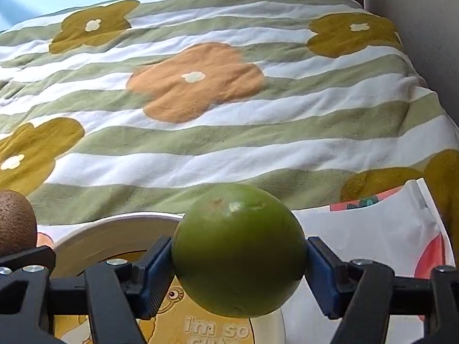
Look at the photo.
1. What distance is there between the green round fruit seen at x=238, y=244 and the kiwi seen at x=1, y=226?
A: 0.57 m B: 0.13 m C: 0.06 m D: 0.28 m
B
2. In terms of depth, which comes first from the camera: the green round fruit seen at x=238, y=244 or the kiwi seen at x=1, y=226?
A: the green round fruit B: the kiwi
A
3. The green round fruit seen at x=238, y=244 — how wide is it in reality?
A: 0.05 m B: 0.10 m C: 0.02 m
A
